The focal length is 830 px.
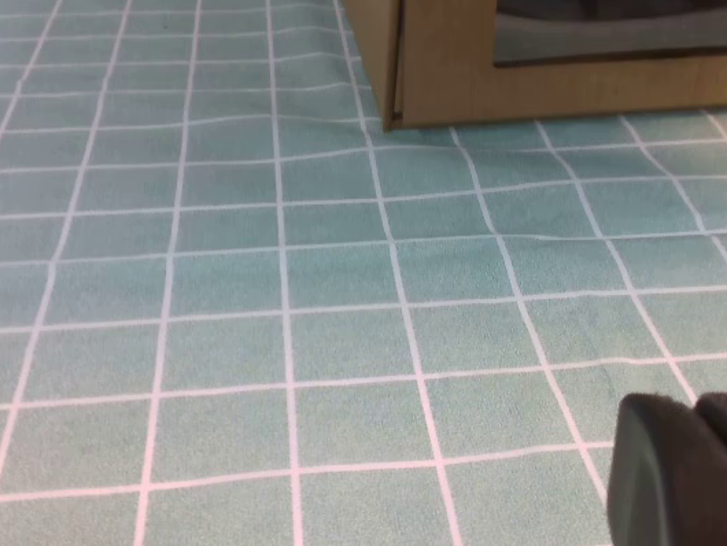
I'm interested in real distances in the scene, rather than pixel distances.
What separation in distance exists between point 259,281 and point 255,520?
0.118 metres

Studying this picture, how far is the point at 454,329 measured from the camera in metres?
0.329

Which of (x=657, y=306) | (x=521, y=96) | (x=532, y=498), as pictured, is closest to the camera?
(x=532, y=498)

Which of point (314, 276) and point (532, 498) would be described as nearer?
point (532, 498)

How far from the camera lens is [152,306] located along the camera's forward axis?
340 mm

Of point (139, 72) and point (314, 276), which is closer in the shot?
point (314, 276)

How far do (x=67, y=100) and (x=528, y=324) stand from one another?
0.298 metres

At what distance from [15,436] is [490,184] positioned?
24.2 centimetres

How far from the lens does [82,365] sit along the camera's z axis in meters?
0.314

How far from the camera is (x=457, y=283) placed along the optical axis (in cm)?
35.2

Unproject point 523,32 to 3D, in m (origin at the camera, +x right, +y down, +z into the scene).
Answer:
(0.081, -0.122, 0.424)

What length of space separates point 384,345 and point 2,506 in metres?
0.142

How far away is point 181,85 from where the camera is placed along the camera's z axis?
493 mm

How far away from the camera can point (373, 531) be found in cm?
25.8

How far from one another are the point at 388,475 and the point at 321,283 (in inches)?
4.04

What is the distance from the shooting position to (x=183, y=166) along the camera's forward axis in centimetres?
42.4

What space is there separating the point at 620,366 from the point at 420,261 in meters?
0.096

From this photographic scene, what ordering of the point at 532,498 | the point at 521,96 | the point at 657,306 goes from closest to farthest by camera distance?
the point at 532,498 < the point at 657,306 < the point at 521,96

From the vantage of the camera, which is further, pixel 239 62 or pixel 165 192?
pixel 239 62

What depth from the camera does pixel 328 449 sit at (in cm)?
28.3

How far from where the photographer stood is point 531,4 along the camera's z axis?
1.368 feet

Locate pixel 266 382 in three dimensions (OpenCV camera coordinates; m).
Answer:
(-0.036, 0.040, 0.307)

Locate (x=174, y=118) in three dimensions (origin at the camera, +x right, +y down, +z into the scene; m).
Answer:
(-0.104, -0.085, 0.462)
